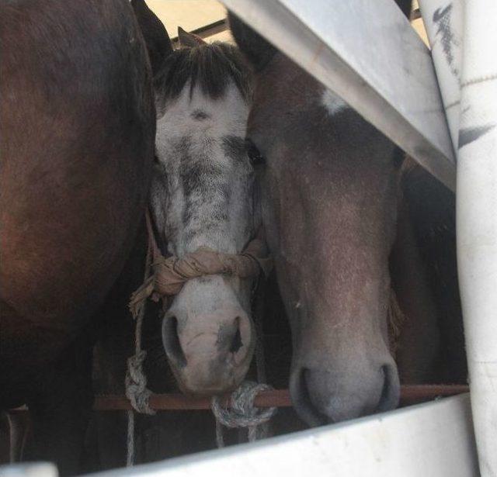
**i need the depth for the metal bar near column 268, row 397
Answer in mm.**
About 1799 mm from the camera.

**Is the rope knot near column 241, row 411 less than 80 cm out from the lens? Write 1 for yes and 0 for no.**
0

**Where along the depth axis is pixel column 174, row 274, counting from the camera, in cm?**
Looks like 193.2 cm.

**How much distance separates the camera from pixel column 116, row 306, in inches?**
Estimated at 89.9 in.

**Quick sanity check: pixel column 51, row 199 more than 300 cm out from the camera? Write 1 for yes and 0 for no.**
0

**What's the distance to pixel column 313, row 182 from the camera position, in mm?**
Looks like 1764 mm.

